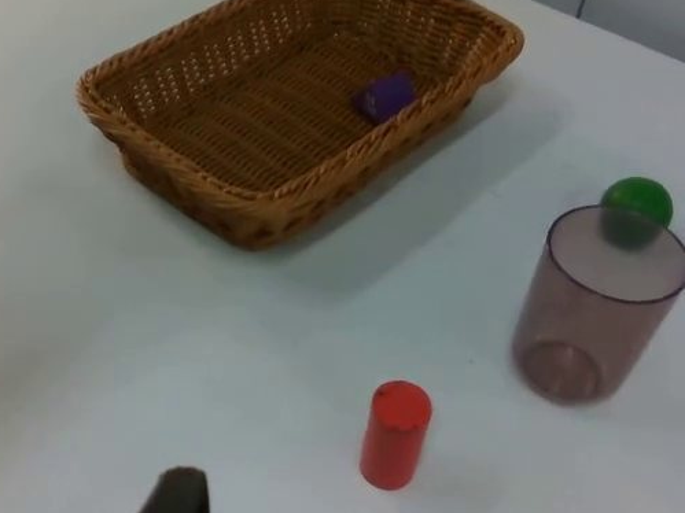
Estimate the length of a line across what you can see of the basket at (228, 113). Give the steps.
Real size ~ 29.3 cm
Opposite edges: (137, 179), (480, 5)
Size in the image = sqrt((480 - 137)**2 + (179 - 5)**2) = 385 px
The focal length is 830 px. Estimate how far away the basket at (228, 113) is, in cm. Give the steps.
Depth = focal length * real size / size in the image = 830 * 29.3 / 385 = 63.2 cm
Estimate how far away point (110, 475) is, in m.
0.445
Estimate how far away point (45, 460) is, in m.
0.451
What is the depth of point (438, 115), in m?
0.610
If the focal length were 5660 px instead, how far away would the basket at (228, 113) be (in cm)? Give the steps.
Depth = focal length * real size / size in the image = 5660 * 29.3 / 385 = 430.7 cm
